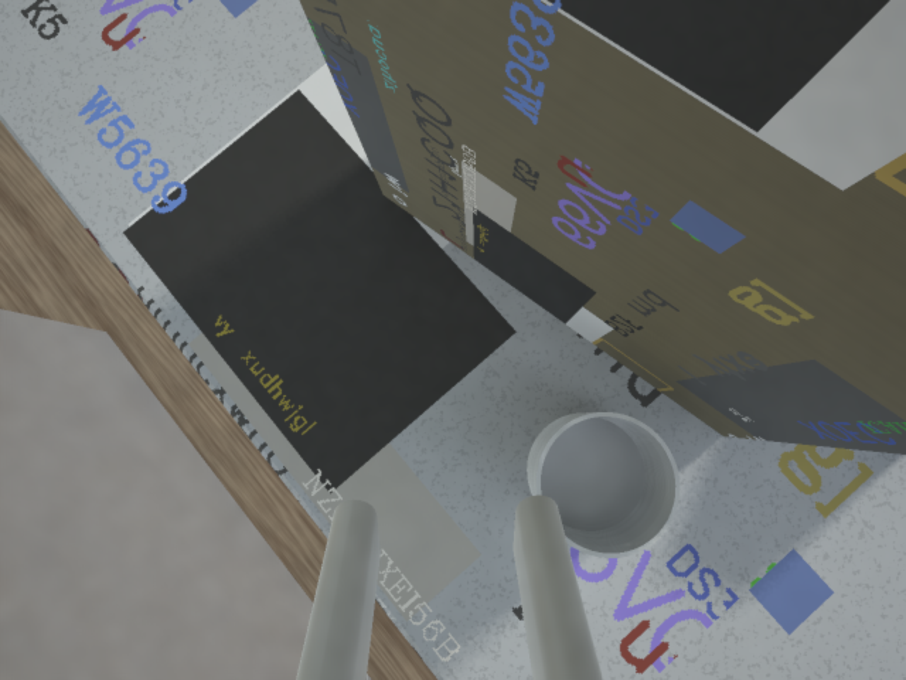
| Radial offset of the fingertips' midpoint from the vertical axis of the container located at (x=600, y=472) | 0.038 m |
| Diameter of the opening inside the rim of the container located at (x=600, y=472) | 0.032 m |
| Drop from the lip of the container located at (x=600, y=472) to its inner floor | 0.023 m |
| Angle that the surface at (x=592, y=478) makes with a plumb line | 90 degrees |
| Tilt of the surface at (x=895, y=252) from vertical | 0 degrees |
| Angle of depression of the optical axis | 82 degrees |
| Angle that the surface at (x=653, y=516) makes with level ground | 90 degrees |
